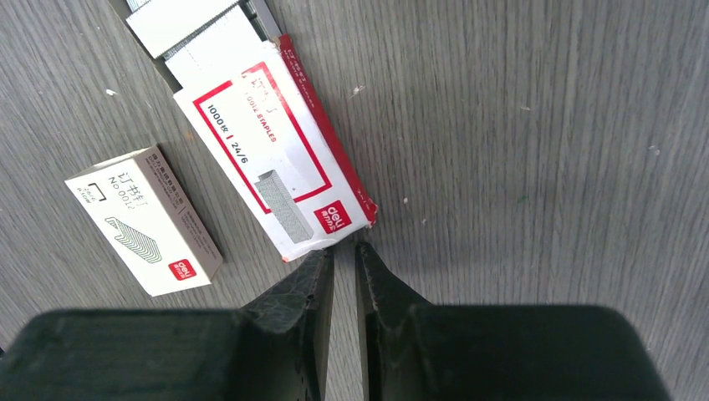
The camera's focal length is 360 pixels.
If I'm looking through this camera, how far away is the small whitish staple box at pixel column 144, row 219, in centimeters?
Its depth is about 13.0 cm.
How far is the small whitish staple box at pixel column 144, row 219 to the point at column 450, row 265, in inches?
It comes to 4.7 in.
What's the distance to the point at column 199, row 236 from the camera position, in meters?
Somewhere near 0.143 m.
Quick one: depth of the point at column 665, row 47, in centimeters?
About 10.8 cm.
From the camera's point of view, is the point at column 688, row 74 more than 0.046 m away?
Yes.
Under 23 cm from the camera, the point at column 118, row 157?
Yes.
